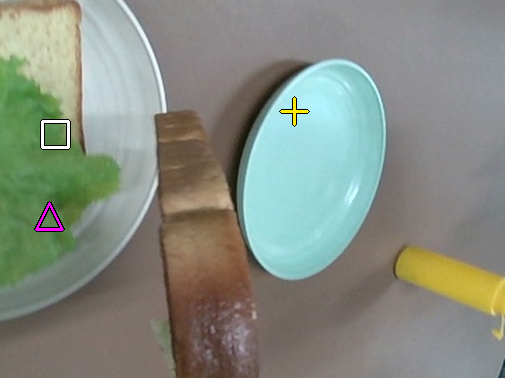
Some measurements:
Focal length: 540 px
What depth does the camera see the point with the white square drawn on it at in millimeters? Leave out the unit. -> 295
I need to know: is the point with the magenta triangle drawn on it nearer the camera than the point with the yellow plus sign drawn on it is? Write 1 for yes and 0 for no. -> 1
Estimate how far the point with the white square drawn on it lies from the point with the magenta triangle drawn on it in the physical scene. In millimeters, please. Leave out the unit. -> 44
